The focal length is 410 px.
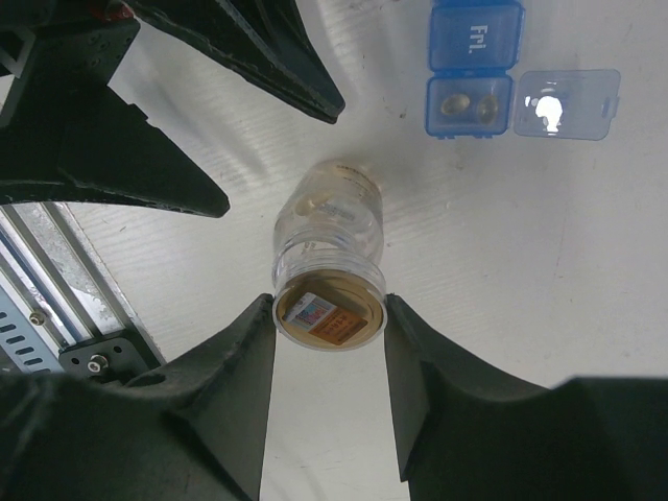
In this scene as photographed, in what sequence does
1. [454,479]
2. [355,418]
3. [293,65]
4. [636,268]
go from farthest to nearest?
[355,418], [636,268], [293,65], [454,479]

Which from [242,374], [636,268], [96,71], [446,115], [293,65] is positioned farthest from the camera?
[636,268]

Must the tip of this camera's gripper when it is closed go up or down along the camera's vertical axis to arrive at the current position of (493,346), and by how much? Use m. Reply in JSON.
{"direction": "down", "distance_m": 0.044}

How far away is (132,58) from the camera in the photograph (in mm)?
214

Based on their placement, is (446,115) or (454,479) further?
(446,115)

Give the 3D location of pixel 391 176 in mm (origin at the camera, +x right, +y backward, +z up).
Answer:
(32, -228, 43)

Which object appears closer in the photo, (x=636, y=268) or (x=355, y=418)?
(x=636, y=268)

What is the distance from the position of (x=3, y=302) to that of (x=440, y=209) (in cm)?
31.7

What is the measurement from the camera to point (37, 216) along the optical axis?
0.264m

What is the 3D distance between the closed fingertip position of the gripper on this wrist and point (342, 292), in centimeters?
1.9

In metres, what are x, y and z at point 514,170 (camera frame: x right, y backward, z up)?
(0.097, -0.220, 0.045)

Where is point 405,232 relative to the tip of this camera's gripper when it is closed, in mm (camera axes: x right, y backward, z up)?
(43, -92, 30)

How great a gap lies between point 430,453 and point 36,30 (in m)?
0.166

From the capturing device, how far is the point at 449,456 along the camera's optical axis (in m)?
0.067

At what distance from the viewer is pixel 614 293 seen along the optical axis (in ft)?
0.804

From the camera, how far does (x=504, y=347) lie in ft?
0.880

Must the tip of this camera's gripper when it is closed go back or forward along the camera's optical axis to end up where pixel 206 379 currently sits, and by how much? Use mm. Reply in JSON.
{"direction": "back", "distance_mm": 77}

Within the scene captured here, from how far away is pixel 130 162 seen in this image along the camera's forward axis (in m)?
0.174

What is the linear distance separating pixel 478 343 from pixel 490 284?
0.149 feet

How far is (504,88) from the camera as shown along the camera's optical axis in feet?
0.606

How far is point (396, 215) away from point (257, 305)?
13.1 cm

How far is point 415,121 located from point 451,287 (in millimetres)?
104

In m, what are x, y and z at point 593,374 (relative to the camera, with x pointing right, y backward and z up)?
(0.174, -0.271, -0.081)

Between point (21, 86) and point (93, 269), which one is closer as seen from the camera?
point (21, 86)

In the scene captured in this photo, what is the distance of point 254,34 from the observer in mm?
123

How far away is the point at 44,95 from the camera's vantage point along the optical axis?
6.05 inches

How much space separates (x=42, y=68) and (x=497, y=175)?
0.686 feet
